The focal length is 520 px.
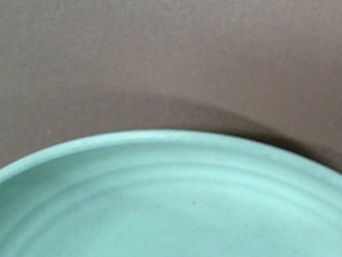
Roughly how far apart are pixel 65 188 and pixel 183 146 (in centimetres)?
4.3

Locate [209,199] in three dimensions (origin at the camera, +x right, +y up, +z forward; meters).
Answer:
(0.012, -0.022, 0.157)

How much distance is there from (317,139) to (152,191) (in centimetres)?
5.3

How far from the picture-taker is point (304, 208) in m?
0.147

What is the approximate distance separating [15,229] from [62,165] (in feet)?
0.118

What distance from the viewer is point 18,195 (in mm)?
163

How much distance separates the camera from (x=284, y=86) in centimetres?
15.1

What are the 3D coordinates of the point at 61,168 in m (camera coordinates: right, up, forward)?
(-0.030, -0.012, 0.155)

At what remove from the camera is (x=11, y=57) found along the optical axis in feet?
0.571

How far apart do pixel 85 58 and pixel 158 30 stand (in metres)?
0.025

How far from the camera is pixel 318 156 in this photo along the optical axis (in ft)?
0.498

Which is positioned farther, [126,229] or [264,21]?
[126,229]

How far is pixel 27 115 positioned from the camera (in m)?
0.177

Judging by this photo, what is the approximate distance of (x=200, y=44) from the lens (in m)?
0.155

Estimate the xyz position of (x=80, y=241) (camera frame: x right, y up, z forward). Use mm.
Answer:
(-29, -37, 174)

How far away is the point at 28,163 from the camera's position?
0.147m

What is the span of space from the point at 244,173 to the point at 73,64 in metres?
0.063

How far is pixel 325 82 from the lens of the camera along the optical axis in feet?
0.482

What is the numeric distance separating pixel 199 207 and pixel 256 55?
0.162 ft
